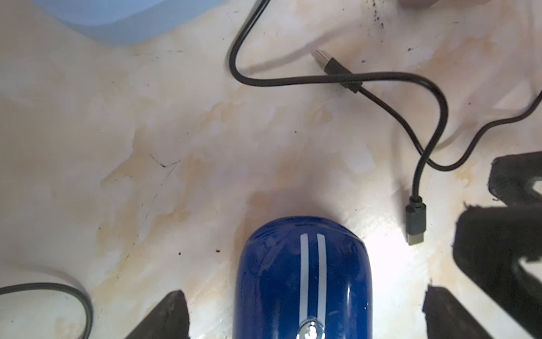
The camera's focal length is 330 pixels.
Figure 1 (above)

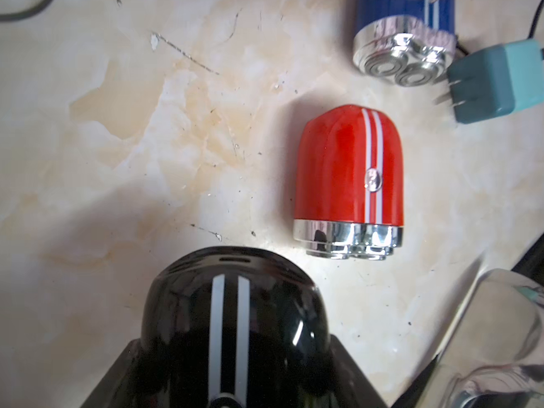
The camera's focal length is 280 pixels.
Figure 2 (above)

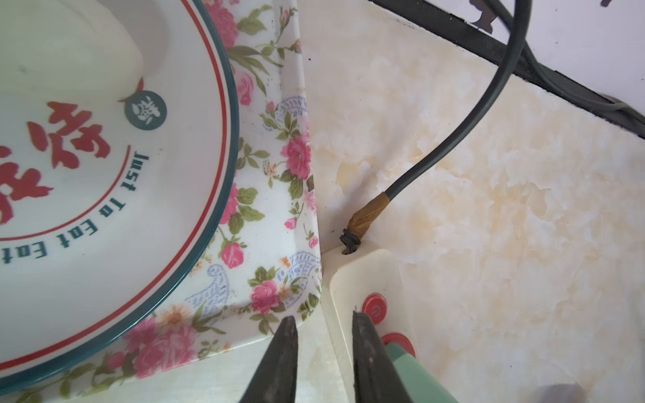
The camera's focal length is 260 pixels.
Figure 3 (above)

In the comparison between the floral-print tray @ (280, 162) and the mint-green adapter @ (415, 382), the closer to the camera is the mint-green adapter.
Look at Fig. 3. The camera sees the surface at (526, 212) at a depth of 25cm.
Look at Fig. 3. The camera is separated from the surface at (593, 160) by 29cm.
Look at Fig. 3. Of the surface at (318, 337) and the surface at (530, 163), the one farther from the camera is the surface at (530, 163).
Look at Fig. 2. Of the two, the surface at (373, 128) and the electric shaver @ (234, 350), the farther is the surface at (373, 128).
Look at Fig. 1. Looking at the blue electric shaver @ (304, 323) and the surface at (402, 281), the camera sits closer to the blue electric shaver @ (304, 323).
